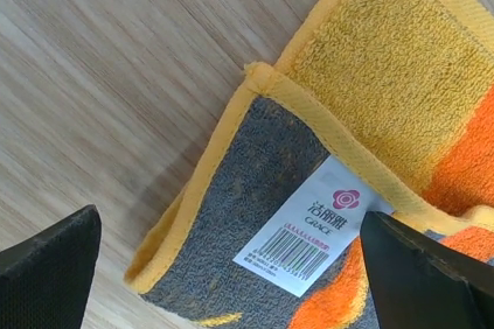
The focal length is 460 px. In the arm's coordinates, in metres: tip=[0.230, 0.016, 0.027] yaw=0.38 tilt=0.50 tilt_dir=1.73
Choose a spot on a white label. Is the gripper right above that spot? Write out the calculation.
White label: at (312, 228)
Where the gripper would land: (234, 219)
Error right in the image ≈ 0.026 m
Error up in the image ≈ -0.004 m
Image right, in the arm's axes = (cos(yaw), sin(yaw)) = (cos(0.38), sin(0.38)) = (0.929, 0.371)
Image up, in the arm's axes = (-sin(yaw), cos(yaw)) = (-0.371, 0.929)
Move = error right * image right + error up * image up = 0.026 * (0.929, 0.371) + (-0.004) * (-0.371, 0.929) = (0.026, 0.006) m
Goal = tip + move = (0.230, 0.016) + (0.026, 0.006) = (0.256, 0.022) m
Length of the move = sqrt(0.026^2 + 0.006^2) = 0.027 m
Lined up (within 0.02 m)? 0.027 >= 0.02, so no
